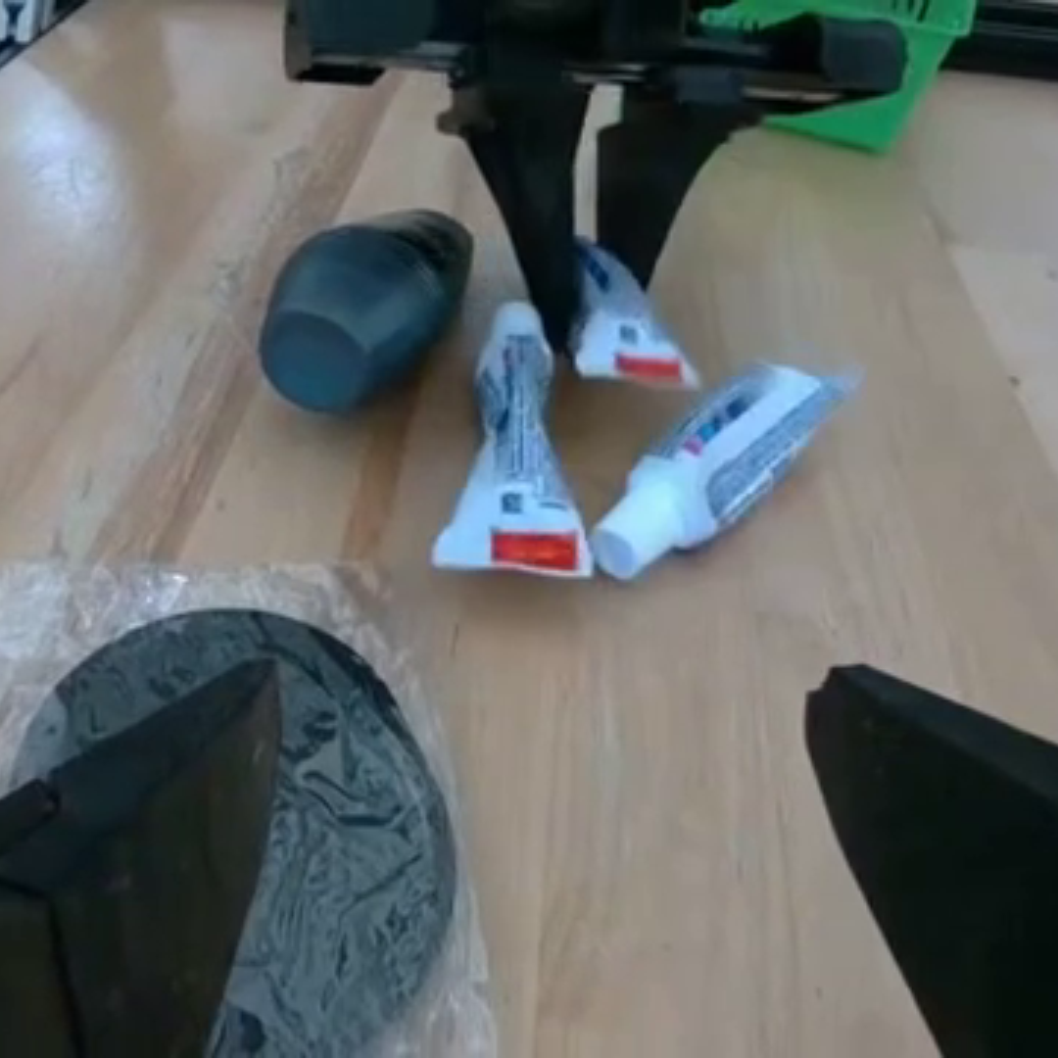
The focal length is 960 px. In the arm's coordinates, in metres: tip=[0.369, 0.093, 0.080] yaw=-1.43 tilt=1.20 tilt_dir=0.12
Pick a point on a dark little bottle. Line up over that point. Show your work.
Dark little bottle: at (368, 283)
Going straight down, the gripper lands at: (489, 998)
Gap right in the picture ≈ -0.030 m
Gap up in the picture ≈ 0.160 m
Picture right, in the arm's axes = (cos(yaw), sin(yaw)) = (cos(-1.43), sin(-1.43)) = (0.140, -0.990)
Picture up, in the arm's axes = (-sin(yaw), cos(yaw)) = (0.990, 0.140)
Move = gap right × picture right + gap up × picture up = -0.030 × (0.140, -0.990) + 0.160 × (0.990, 0.140) = (0.154, 0.052) m
Target = tip + move = (0.369, 0.093) + (0.154, 0.052) = (0.523, 0.145) m
Length of the move = √(0.154² + 0.052²) = 0.163 m
Already lined up (within 0.02 m)? 0.163 ≥ 0.02, so no
